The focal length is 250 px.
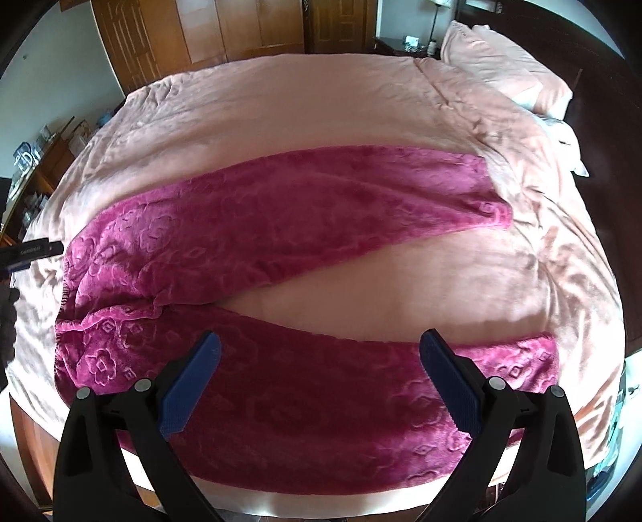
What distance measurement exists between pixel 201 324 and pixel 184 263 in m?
0.092

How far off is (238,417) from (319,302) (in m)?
0.182

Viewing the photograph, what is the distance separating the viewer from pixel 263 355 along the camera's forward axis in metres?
0.278

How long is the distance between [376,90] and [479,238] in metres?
0.677

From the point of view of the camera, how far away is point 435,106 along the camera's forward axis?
0.681 metres

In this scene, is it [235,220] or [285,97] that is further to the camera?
[285,97]

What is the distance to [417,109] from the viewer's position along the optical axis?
2.101 ft

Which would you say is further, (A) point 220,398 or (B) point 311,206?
(B) point 311,206

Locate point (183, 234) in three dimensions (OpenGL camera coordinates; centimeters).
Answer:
(-21.8, 4.3, -35.3)

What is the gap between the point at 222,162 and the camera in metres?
0.420

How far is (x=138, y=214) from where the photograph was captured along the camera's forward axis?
36.8 centimetres

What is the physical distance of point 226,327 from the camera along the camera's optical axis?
29.1 cm

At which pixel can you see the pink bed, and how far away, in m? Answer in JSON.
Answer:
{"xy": [281, 100], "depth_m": 0.642}

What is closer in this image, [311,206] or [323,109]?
[311,206]

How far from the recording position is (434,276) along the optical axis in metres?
0.326

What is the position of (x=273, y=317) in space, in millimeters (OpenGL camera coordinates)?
(-57, -70, -301)

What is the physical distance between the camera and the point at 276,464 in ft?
0.727

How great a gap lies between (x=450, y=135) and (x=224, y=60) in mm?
2584
